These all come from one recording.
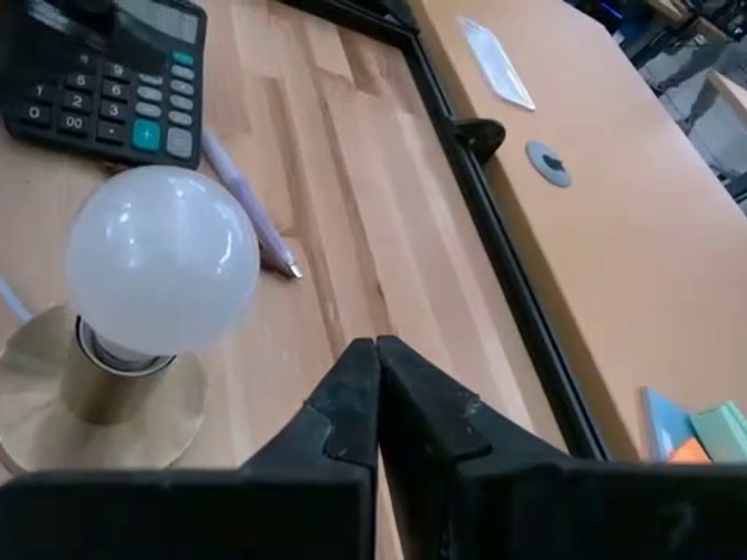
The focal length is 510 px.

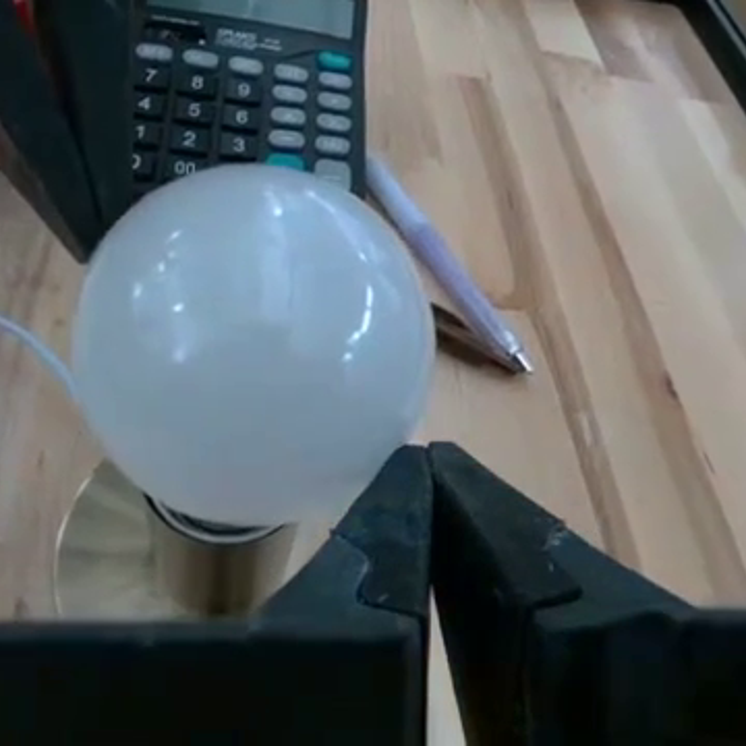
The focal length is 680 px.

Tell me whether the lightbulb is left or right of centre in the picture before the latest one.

Left

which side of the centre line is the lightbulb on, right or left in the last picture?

Left

